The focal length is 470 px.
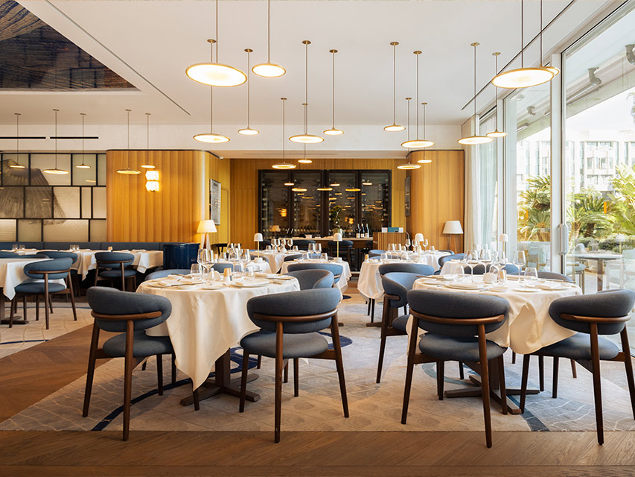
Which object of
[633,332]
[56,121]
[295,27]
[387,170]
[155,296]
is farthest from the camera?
[387,170]

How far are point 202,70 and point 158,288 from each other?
205 centimetres

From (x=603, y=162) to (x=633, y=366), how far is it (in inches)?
88.1

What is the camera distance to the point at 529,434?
9.48 ft

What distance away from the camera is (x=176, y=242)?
1087 centimetres

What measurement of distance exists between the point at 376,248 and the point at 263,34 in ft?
25.5

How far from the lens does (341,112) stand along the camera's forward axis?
393 inches

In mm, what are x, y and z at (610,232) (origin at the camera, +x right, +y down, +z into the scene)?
(3233, -70, 5111)

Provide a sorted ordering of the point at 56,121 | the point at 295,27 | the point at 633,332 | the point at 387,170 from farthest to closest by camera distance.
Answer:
the point at 387,170 > the point at 56,121 > the point at 295,27 > the point at 633,332

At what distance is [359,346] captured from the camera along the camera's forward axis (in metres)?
5.09

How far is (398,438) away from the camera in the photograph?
9.38 feet

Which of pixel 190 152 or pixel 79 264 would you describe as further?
pixel 190 152

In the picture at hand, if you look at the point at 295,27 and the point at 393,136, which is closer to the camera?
the point at 295,27

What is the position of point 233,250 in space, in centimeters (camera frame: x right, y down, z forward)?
(-94, 14, 523)

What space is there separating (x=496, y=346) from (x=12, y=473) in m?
2.87

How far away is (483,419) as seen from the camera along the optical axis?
10.2 ft

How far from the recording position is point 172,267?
9257 mm

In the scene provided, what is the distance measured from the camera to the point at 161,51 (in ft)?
21.8

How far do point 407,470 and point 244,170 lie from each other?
1363cm

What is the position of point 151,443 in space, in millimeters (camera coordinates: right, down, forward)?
(-994, 1224, 2805)

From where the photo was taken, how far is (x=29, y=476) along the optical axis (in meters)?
2.45

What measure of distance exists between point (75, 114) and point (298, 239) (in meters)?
6.26

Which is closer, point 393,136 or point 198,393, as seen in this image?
point 198,393
